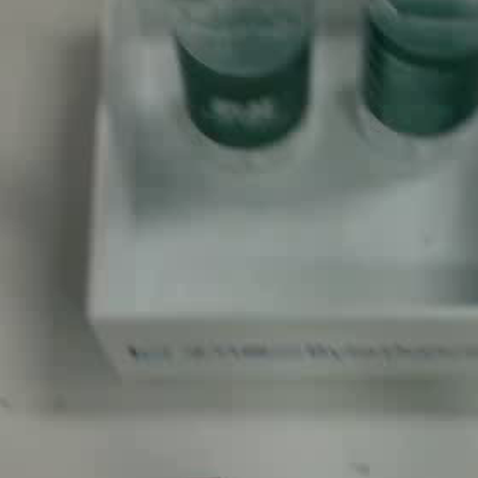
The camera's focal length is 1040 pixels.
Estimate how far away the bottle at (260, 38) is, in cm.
43.0
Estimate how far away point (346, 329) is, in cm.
41.5
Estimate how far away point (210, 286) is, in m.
0.496
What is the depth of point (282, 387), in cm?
47.7
